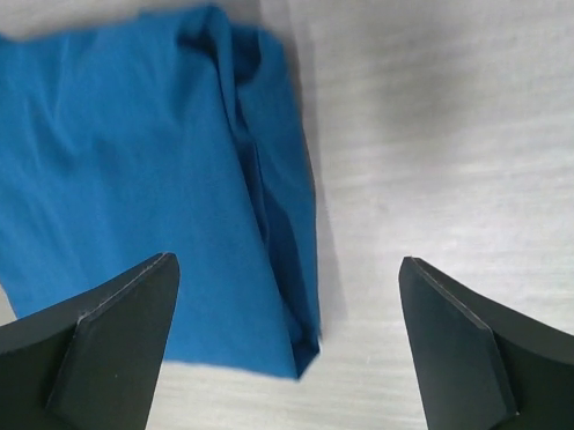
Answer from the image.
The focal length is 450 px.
Prompt: Give the depth of pixel column 80, row 97 relative to the camera.
(A) 15.3cm
(B) 33.5cm
(C) 49.6cm
(D) 22.6cm
Response: D

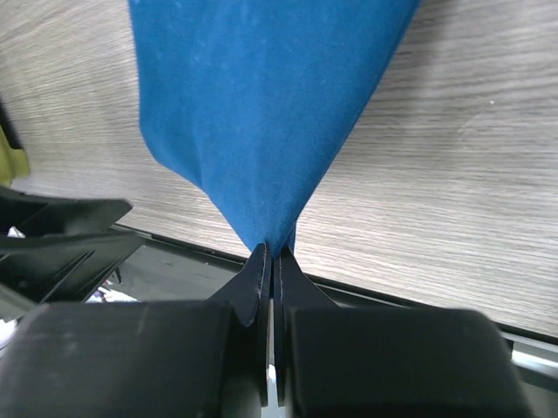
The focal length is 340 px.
Prompt: Give the depth of pixel column 432, row 77 relative to the camera.
(A) 16.3cm
(B) 27.7cm
Response: A

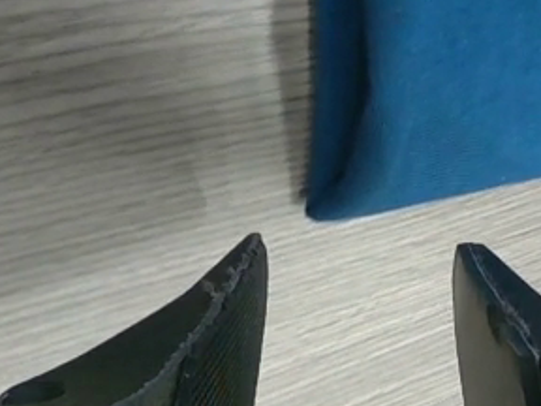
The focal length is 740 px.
Prompt: Give the depth of pixel column 478, row 341 relative to the camera.
(A) 5.5cm
(B) 10.8cm
Response: B

